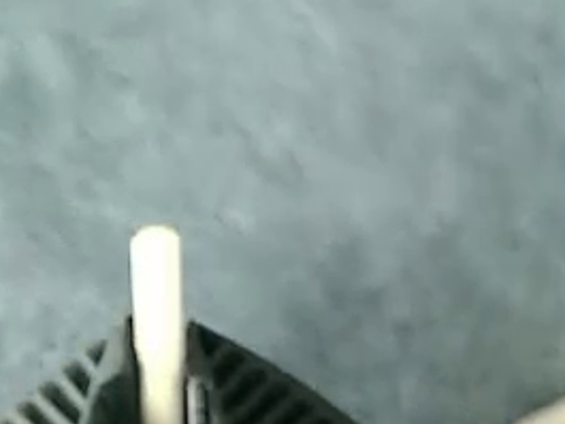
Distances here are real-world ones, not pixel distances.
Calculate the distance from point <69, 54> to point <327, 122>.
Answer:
About 55mm.
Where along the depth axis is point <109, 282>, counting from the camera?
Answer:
Roughly 193mm from the viewpoint.
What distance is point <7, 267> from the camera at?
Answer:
Approximately 189mm.
